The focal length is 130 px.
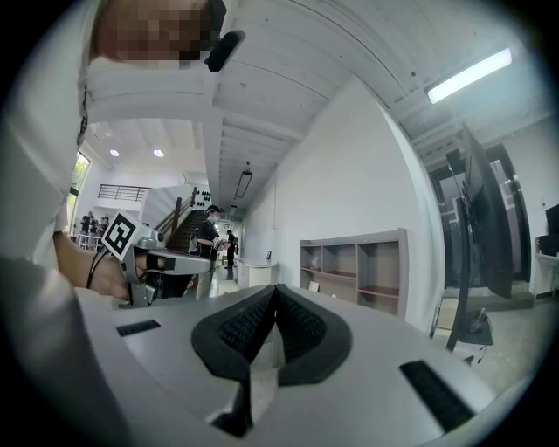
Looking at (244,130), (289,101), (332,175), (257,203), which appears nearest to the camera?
(332,175)

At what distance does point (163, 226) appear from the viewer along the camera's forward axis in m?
3.355

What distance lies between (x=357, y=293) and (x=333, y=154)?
3.871 ft

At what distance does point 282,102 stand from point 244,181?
5.258 feet

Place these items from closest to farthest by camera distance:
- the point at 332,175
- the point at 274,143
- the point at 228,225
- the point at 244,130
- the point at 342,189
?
the point at 342,189 → the point at 332,175 → the point at 244,130 → the point at 274,143 → the point at 228,225

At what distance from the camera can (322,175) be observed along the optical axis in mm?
1274

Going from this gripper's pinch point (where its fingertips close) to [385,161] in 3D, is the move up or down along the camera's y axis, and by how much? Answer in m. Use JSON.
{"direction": "up", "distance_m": 0.438}

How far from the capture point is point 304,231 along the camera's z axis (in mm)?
1497

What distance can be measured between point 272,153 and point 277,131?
0.743 metres

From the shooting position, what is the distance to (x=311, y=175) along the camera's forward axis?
146.0 centimetres

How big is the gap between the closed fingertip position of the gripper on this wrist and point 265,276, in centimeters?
167.3

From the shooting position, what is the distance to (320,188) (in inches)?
50.83

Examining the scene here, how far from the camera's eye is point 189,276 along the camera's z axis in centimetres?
19.6

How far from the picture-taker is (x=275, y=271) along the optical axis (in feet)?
6.941

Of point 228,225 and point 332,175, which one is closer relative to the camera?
point 332,175

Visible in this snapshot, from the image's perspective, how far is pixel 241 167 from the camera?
8.805 feet

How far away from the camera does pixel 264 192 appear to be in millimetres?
3239

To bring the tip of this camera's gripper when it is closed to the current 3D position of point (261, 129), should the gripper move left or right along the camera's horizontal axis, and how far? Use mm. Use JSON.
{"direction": "left", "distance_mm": 273}

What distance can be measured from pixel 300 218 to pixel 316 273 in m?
0.670

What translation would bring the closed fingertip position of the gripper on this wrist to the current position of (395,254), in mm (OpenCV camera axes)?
(660, 140, 490)

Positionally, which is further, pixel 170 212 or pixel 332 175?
pixel 170 212

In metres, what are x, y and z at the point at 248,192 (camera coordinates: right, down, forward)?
(-0.957, -0.852, 3.899)

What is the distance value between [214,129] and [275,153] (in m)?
1.134

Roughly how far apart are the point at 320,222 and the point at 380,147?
0.805 metres

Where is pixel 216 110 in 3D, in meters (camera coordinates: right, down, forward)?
(-0.754, -1.303, 1.200)

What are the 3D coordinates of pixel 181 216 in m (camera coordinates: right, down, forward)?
(-4.167, -0.150, 4.816)

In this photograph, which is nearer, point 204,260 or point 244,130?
point 204,260
